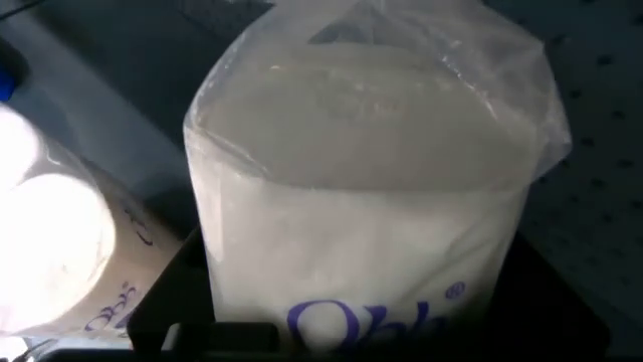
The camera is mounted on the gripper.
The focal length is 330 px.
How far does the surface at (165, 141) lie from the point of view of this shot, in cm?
That's 40.1 cm.

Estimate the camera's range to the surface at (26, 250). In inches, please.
Roughly 6.3 in from the viewpoint.

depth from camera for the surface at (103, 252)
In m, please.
I'd say 0.165 m.

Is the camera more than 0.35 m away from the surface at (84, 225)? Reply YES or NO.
NO

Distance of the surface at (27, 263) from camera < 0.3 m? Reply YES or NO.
YES

